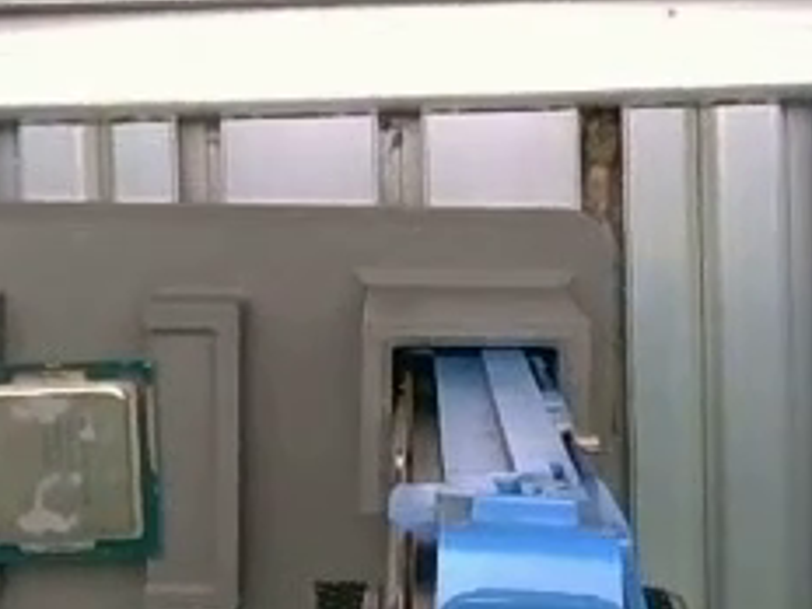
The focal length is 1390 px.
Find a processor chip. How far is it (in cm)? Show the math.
Location: (61, 460)
Edges: (55, 370), (63, 559)
Size in pixels = √((63 - 55)² + (559 - 370)²) = 189 px
Physical size ≈ 3.6 cm
Depth = focal length × physical size / size in pixels = 1390 × 3.6 / 189 = 26.5 cm
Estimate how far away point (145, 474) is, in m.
0.258
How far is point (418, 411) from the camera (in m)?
0.206
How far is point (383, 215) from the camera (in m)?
0.267
